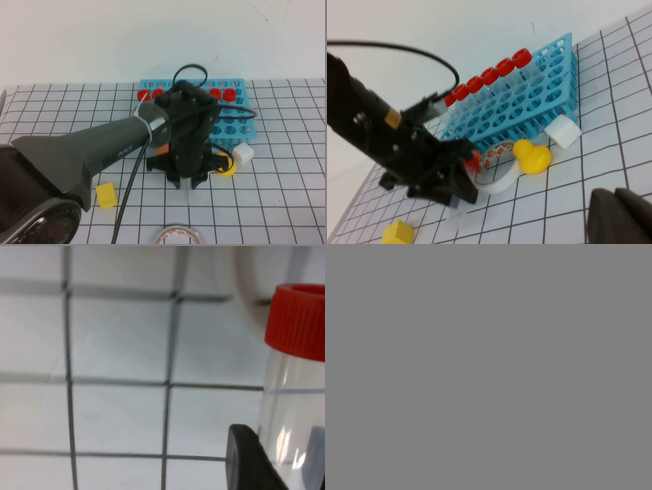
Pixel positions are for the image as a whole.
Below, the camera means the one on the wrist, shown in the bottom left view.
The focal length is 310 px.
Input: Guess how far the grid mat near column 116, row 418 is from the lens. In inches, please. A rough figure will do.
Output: Approx. 6 in
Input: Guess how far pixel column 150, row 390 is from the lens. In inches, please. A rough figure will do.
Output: Approx. 6 in
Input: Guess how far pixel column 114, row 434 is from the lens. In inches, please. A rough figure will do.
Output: Approx. 6 in
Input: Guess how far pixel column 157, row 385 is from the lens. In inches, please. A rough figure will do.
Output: Approx. 6 in
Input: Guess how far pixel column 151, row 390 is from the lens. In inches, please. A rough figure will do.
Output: Approx. 6 in
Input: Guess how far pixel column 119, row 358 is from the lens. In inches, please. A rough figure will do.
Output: Approx. 6 in
